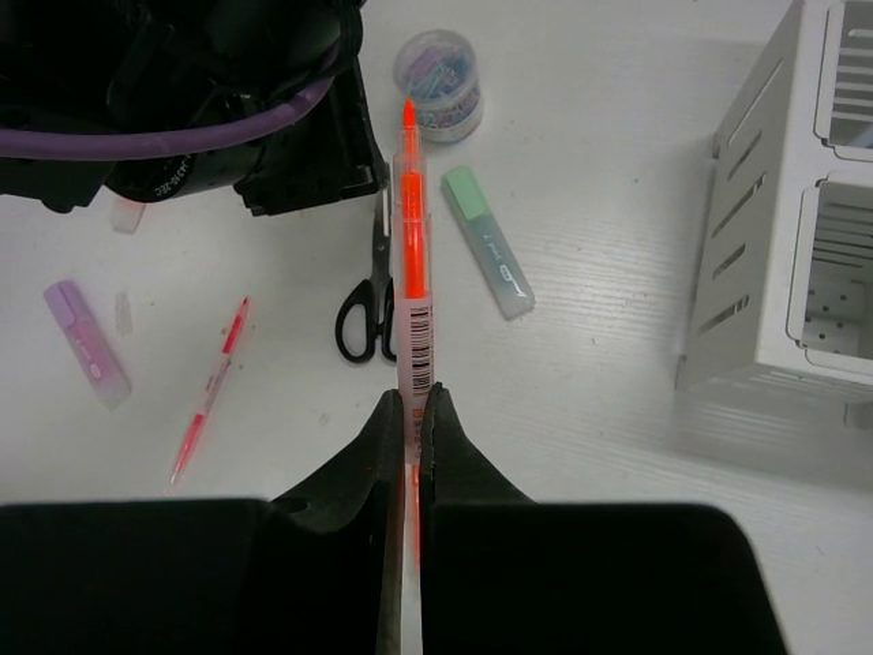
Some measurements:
If the green highlighter located at [468, 204] and the pen located at [235, 330] traded places in a tray, with the pen located at [235, 330] moving to where the green highlighter located at [468, 204] is, which way in the image would the pen located at [235, 330] move, left or right?

right

Scanning the photo from its right edge to its left, does the centre come before or after the pen located at [235, 330]?

before

Reading the photo row by row from the top, which of the green highlighter located at [468, 204] or the pen located at [235, 330] would you reach first?

the green highlighter

